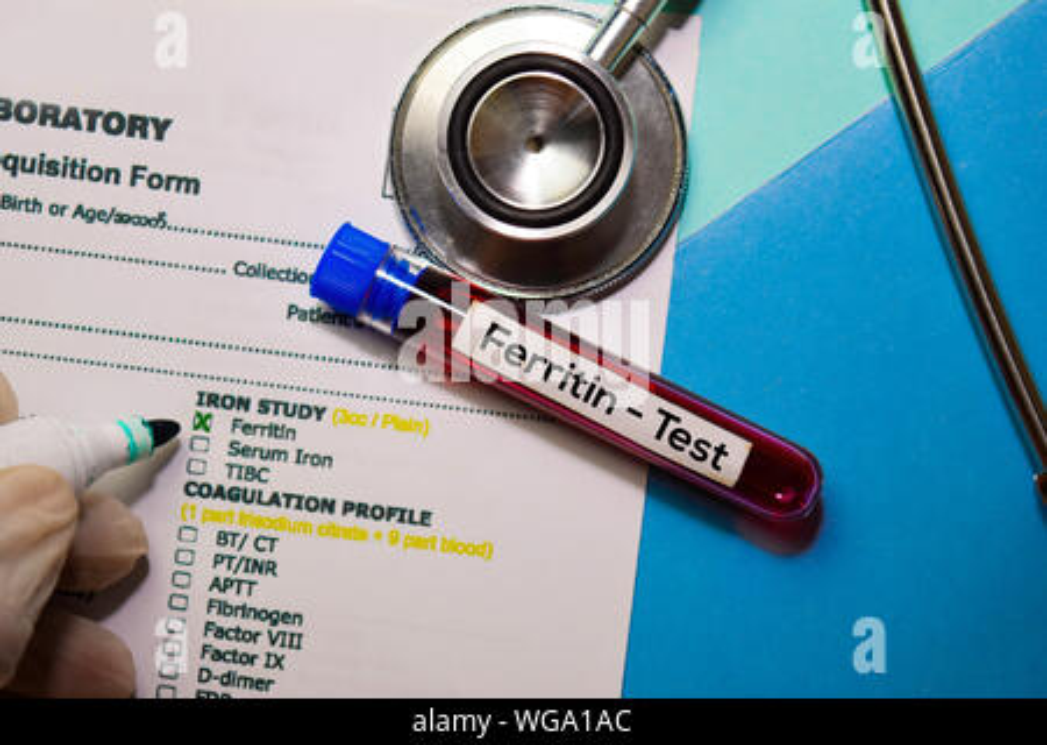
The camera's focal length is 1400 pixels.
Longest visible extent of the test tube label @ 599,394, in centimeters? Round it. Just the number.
5

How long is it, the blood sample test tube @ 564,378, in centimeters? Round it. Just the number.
8

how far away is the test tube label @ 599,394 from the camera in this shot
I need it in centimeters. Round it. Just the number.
21

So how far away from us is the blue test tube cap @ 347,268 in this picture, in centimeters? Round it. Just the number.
21

